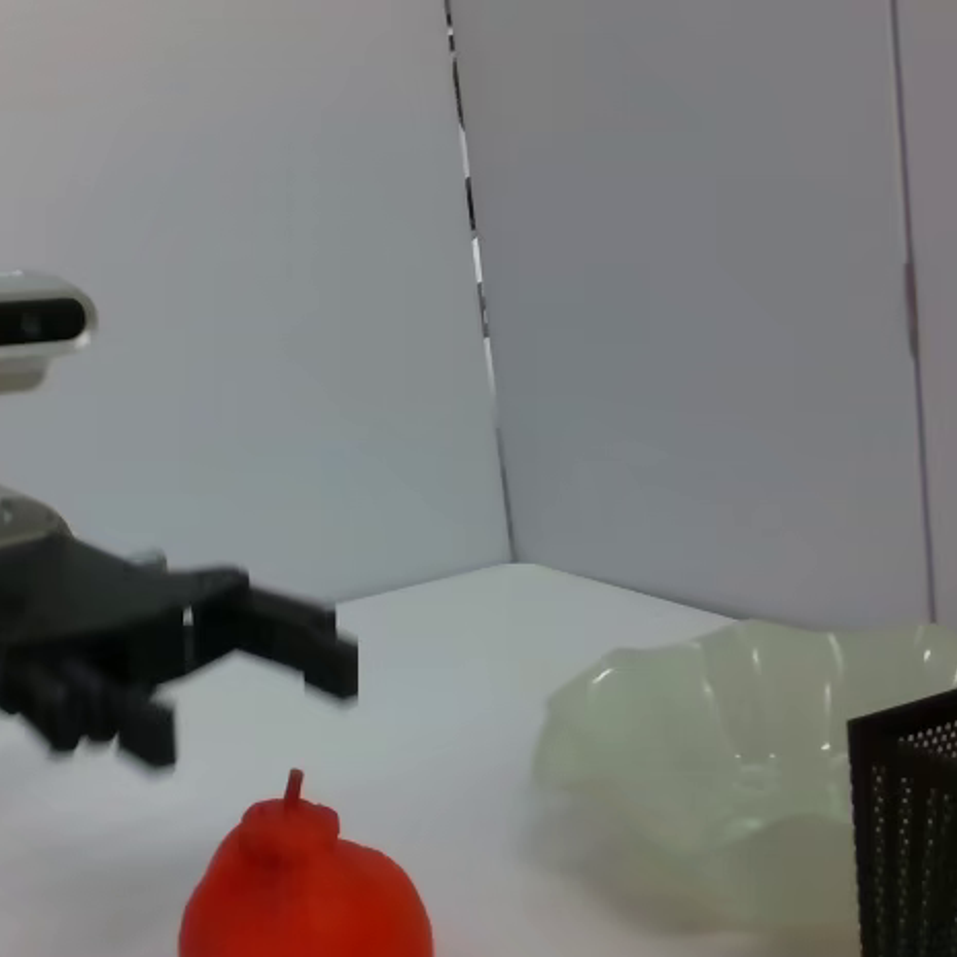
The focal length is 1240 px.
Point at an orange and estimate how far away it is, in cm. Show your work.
Pixel: (305, 906)
Edge pixels: (202, 878), (408, 878)
Apparent size = 408 - 202 = 206 px
Physical size ≈ 6.8 cm
Depth = focal length * physical size / apparent size = 1240 * 6.8 / 206 = 40.9 cm
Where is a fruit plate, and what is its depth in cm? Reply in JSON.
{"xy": [713, 752], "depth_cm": 55.7}
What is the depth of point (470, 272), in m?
0.981
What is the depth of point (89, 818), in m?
0.622
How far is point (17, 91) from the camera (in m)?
0.841
